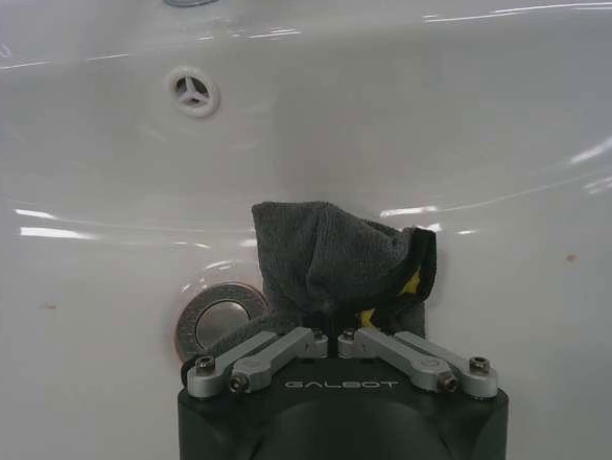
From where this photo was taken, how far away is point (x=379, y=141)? 231 mm or so.
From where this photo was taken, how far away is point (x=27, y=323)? 294 mm or so.
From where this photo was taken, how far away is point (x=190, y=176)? 269 mm or so.
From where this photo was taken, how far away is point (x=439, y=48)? 193 mm or so.
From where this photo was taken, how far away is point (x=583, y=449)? 192 mm or so.
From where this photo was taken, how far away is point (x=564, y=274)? 218 mm or so.
